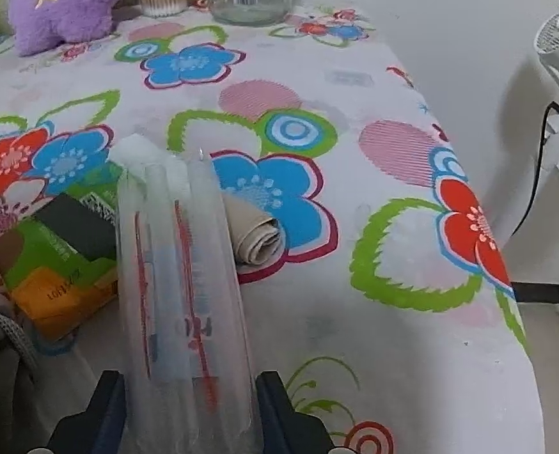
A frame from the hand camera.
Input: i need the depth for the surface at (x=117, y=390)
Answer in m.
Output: 0.093 m.
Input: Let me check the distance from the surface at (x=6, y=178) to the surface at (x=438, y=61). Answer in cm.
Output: 57.5 cm.
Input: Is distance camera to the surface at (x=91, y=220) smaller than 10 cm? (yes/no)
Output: No.
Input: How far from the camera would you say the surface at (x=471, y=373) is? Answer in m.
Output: 0.133 m.
